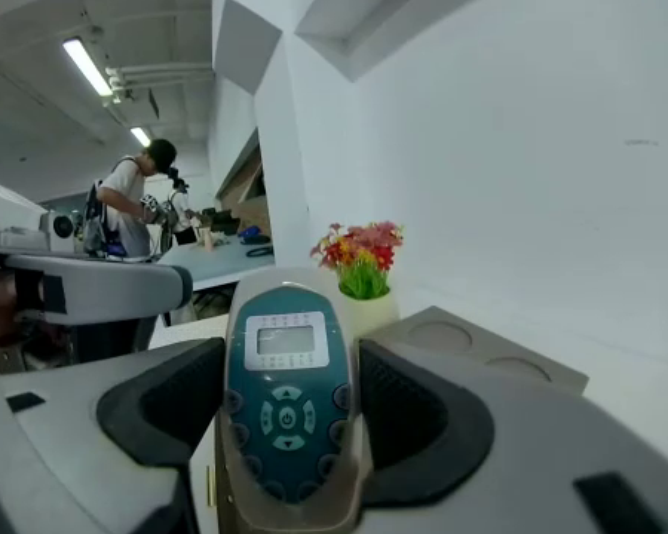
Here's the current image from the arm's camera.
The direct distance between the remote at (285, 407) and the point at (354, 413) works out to 3.3cm.
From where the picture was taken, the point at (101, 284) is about 6.6cm away.
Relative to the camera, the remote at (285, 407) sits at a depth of 9.2cm.
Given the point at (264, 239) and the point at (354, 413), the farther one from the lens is the point at (264, 239).
